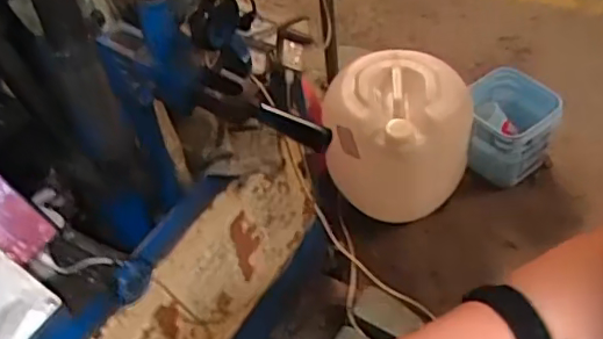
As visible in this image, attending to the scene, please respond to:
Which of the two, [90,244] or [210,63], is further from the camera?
[90,244]

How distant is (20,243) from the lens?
2.778 feet

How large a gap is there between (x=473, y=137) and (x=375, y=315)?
1.623ft

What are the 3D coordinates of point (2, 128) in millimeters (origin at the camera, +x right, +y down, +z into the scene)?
(-496, -70, 1099)

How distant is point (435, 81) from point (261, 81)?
2.042ft

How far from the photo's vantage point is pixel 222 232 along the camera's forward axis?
1.014 metres

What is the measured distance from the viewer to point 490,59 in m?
2.112

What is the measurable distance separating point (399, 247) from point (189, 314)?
2.454 ft

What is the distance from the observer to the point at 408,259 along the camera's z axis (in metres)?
1.657

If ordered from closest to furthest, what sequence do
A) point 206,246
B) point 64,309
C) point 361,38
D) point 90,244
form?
point 64,309 → point 90,244 → point 206,246 → point 361,38

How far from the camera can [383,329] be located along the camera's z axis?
1.339 metres

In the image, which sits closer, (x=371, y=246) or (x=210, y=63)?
(x=210, y=63)

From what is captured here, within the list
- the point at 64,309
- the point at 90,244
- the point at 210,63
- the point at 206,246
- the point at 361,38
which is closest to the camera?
the point at 210,63

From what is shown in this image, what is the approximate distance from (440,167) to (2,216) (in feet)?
3.190

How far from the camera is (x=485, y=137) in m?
1.554

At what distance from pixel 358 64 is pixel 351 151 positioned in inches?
8.12

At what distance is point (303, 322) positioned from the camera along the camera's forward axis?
1402 mm

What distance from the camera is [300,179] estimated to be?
1172 mm

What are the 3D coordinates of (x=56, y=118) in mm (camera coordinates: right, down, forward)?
(-355, -75, 955)

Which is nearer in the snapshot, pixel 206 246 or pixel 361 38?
pixel 206 246

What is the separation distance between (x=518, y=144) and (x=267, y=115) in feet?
3.584

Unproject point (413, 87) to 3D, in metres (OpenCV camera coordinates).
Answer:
(0.260, -0.191, 1.485)

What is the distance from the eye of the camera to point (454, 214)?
1639 millimetres
